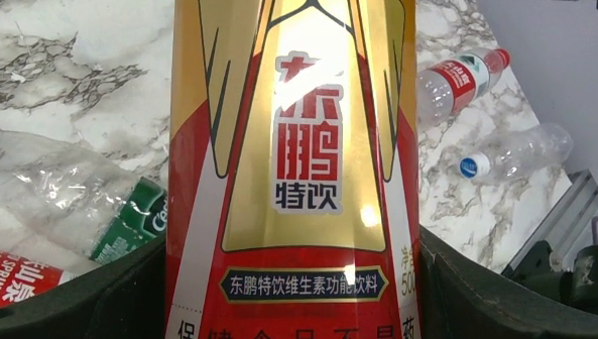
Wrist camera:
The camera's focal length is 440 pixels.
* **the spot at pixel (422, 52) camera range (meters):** 0.578
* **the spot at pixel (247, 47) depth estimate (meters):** 0.096
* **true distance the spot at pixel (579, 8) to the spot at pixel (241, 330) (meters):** 0.739
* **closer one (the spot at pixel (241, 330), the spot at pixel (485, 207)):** spot at pixel (241, 330)
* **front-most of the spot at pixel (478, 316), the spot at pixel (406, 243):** spot at pixel (478, 316)
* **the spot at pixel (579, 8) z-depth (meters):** 0.628
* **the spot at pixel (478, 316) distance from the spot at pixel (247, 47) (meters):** 0.070
